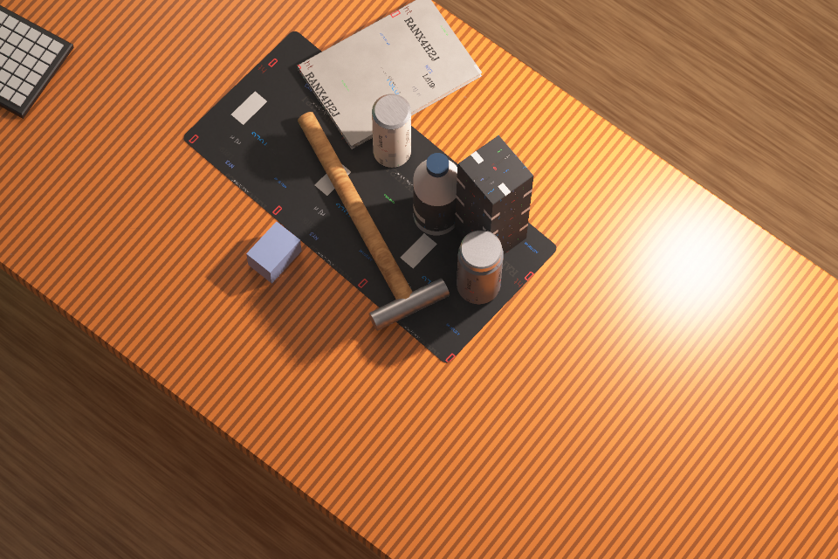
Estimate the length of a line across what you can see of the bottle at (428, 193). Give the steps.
Physical size ≈ 5.7 cm
Edges: (413, 193), (456, 195)
Size in pixels = sqrt((456 - 413)^2 + (195 - 193)^2) = 43 px
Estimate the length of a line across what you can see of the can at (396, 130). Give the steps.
Physical size ≈ 5.1 cm
Edges: (373, 130), (410, 130)
Size in pixels = 410 - 373 = 37 px
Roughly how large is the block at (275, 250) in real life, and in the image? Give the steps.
Physical size ≈ 7.0 cm
Edges: (256, 271), (291, 233)
Size in pixels = sqrt((291 - 256)^2 + (271 - 233)^2) = 52 px
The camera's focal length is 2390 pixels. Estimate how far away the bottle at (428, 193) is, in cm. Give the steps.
Distance from the camera = focal length * physical size / size in pixels = 2390 * 5.7 / 43 = 316.8 cm
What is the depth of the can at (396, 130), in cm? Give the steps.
Distance from the camera = focal length * physical size / size in pixels = 2390 * 5.1 / 37 = 329.4 cm
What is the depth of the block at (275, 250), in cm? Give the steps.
Distance from the camera = focal length * physical size / size in pixels = 2390 * 7.0 / 52 = 321.7 cm
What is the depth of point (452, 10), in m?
4.145
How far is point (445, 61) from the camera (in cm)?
337.9
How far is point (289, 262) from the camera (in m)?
3.273
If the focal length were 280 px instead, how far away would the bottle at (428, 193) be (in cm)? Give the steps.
Distance from the camera = focal length * physical size / size in pixels = 280 * 5.7 / 43 = 37.1 cm
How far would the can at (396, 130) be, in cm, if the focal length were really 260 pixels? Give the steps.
Distance from the camera = focal length * physical size / size in pixels = 260 * 5.1 / 37 = 35.8 cm
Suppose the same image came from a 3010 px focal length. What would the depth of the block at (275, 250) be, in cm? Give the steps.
Distance from the camera = focal length * physical size / size in pixels = 3010 * 7.0 / 52 = 405.2 cm
